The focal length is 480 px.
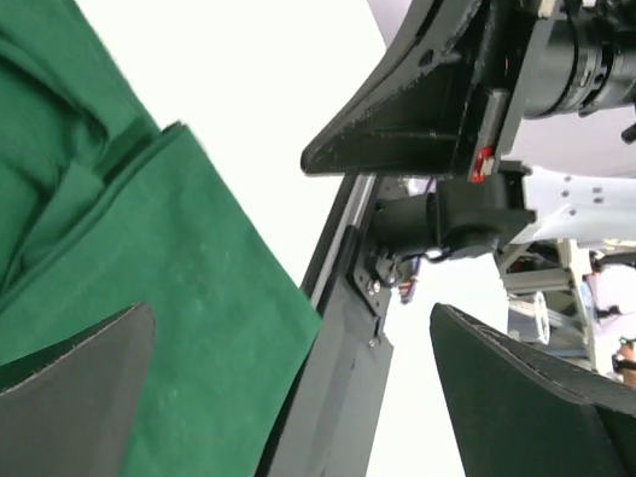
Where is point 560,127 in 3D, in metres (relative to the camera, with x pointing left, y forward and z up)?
(-0.339, 0.707, 0.157)

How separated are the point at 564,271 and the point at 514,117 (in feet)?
8.632

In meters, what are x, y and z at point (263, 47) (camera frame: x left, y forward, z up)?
(0.048, 0.410, 0.161)

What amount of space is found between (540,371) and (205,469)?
213mm

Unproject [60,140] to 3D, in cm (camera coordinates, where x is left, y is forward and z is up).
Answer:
(12.6, 22.9, 4.8)

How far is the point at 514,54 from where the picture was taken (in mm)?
225

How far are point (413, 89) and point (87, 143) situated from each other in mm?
166

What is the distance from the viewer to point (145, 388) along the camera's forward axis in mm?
226

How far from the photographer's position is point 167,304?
253mm

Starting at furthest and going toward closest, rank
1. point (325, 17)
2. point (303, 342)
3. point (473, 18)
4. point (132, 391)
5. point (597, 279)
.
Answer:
1. point (597, 279)
2. point (325, 17)
3. point (303, 342)
4. point (473, 18)
5. point (132, 391)

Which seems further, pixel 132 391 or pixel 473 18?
pixel 473 18

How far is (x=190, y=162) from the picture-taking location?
27.7 cm

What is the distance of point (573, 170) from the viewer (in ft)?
2.417

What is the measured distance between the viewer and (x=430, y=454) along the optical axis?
57.1 cm

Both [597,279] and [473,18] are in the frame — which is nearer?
[473,18]

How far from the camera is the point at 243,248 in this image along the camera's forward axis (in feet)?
1.022

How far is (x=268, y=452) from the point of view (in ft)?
1.097

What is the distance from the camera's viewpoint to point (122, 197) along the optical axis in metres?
0.238

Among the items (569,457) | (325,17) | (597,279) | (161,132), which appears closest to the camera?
(569,457)

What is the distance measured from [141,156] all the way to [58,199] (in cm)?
5.3

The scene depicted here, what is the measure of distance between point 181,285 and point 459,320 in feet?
0.578

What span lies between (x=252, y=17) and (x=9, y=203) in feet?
0.894

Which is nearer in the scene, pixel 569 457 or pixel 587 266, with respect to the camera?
pixel 569 457
